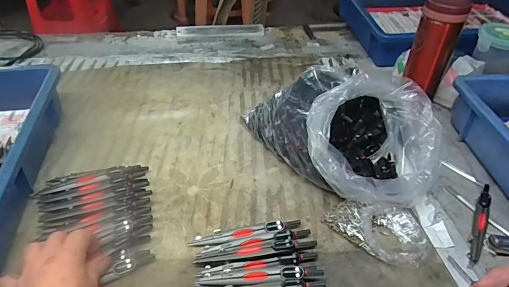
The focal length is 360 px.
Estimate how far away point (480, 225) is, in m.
0.44
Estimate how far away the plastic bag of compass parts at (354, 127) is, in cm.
50.2
